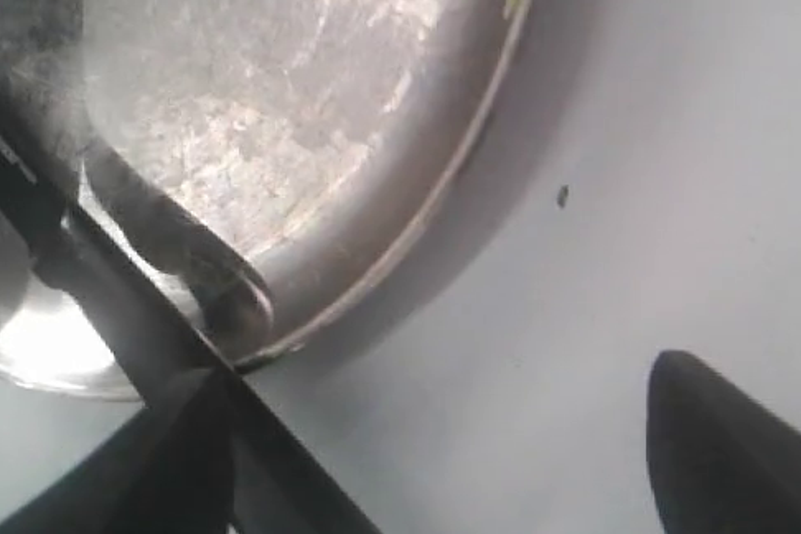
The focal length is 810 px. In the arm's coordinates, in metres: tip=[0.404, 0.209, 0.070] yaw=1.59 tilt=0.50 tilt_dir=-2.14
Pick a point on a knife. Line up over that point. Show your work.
Knife: at (307, 533)
Going straight down, the gripper lands at: (536, 375)
Gap right in the picture ≈ -0.035 m
Gap up in the picture ≈ -0.026 m
Picture right, in the arm's axes = (cos(yaw), sin(yaw)) = (cos(1.59), sin(1.59)) = (-0.019, 1.000)
Picture up, in the arm's axes = (-sin(yaw), cos(yaw)) = (-1.000, -0.019)
Move = gap right × picture right + gap up × picture up = -0.035 × (-0.019, 1.000) + (-0.026) × (-1.000, -0.019) = (0.027, -0.035) m
Goal = tip + move = (0.404, 0.209) + (0.027, -0.035) = (0.431, 0.174) m
Length of the move = √(0.027² + (-0.035)²) = 0.044 m
Lined up to begin with (within 0.02 m)? 0.044 ≥ 0.02, so no
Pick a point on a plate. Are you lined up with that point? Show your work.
Plate: at (259, 83)
Going straight down, the gripper lands at: (536, 375)
Gap right in the picture ≈ -0.070 m
Gap up in the picture ≈ 0.064 m
Picture right, in the arm's axes = (cos(yaw), sin(yaw)) = (cos(1.59), sin(1.59)) = (-0.019, 1.000)
Picture up, in the arm's axes = (-sin(yaw), cos(yaw)) = (-1.000, -0.019)
Move = gap right × picture right + gap up × picture up = -0.070 × (-0.019, 1.000) + 0.064 × (-1.000, -0.019) = (-0.063, -0.071) m
Goal = tip + move = (0.404, 0.209) + (-0.063, -0.071) = (0.341, 0.138) m
Length of the move = √((-0.063)² + (-0.071)²) = 0.095 m
Lined up (within 0.02 m)? 0.095 ≥ 0.02, so no
